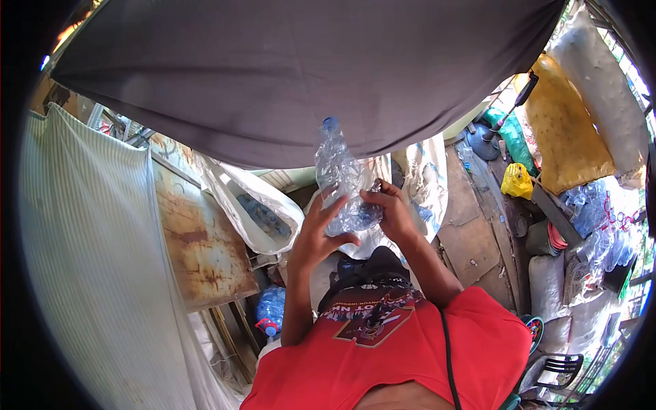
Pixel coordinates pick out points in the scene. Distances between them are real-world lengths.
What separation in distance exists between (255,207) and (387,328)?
113.7cm

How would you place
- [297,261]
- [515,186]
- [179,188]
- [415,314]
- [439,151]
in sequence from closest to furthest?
[415,314] < [297,261] < [179,188] < [439,151] < [515,186]

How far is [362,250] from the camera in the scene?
131.6 cm

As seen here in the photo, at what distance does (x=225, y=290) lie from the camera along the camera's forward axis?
820 millimetres

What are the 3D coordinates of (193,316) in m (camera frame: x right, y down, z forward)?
(-0.699, 0.589, 0.664)

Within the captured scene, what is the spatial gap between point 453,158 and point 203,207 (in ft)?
6.02

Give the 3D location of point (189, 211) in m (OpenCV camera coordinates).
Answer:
(-0.727, 0.098, 0.807)

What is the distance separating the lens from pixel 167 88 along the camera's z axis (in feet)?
1.19

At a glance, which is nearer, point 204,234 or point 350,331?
point 350,331

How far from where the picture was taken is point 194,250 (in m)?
0.73

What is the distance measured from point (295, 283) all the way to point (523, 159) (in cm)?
220.9

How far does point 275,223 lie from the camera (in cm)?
124.2

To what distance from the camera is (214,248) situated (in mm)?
921

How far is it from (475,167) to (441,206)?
75.9 cm

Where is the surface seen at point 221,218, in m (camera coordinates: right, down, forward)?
(-0.735, 0.166, 1.128)

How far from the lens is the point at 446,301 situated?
14.53 inches

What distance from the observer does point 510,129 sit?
1487mm

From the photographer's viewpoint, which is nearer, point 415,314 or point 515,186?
point 415,314

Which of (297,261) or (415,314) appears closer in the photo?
(415,314)

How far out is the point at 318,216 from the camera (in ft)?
1.16

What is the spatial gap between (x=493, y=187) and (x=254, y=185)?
1.91 metres

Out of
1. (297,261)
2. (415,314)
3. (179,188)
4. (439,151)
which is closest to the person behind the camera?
(415,314)

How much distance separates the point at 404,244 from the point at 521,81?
172.5cm
